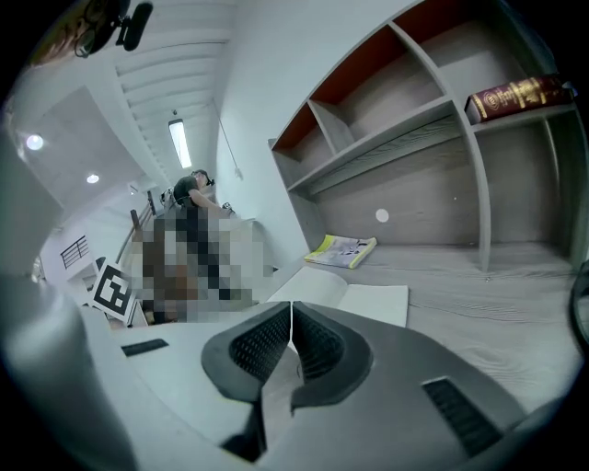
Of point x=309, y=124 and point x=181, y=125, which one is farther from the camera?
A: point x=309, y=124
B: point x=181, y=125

B

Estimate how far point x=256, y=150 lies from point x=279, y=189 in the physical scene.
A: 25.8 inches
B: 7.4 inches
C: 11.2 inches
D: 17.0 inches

D

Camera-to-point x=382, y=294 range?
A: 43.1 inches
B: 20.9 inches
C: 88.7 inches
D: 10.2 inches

D

